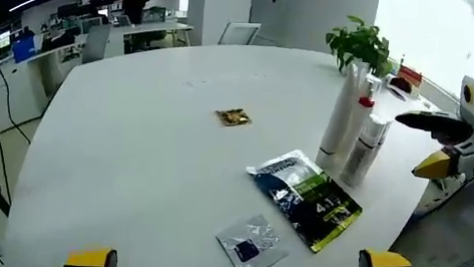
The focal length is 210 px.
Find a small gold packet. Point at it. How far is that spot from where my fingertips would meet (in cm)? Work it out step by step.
Where the fingertips would meet: at (229, 239), depth ~ 12.4 cm
Small gold packet: at (231, 117), depth ~ 44.5 cm
Ahead = object depth - fingertip depth = 44.5 - 12.4 = 32.1 cm
Right of the fingertips ~ 0.0 cm
Down from the fingertips ~ -13.5 cm
Total distance = sqrt(ahead**2 + right**2 + down**2) = sqrt(32.1**2 + 0.0**2 + (-13.5)**2) = 34.8 cm
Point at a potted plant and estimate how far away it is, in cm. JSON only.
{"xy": [361, 43], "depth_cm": 78.9}
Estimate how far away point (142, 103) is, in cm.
47.1
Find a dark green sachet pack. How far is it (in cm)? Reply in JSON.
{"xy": [306, 197], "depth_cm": 28.9}
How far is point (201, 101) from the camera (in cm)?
49.5
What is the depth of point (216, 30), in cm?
258.6
